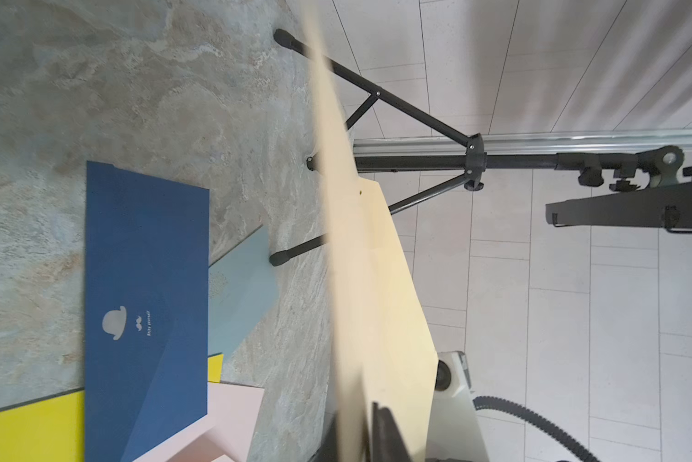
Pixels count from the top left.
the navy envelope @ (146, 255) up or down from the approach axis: down
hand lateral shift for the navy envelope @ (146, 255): left by 185 mm
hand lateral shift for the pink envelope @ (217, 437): left by 172 mm
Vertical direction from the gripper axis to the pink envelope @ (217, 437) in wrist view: down
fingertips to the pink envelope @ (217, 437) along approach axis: 163 mm
